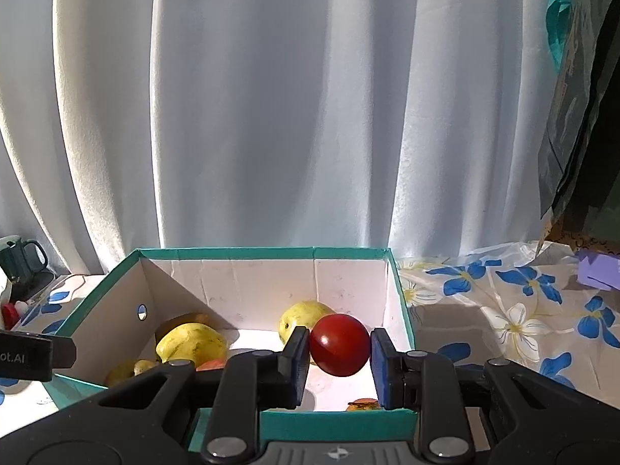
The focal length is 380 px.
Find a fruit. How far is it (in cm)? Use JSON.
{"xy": [199, 343], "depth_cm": 33.2}
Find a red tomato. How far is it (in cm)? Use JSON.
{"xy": [339, 338], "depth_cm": 12.8}
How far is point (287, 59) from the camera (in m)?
0.44
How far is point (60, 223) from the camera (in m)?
0.50
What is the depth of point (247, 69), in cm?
43.0
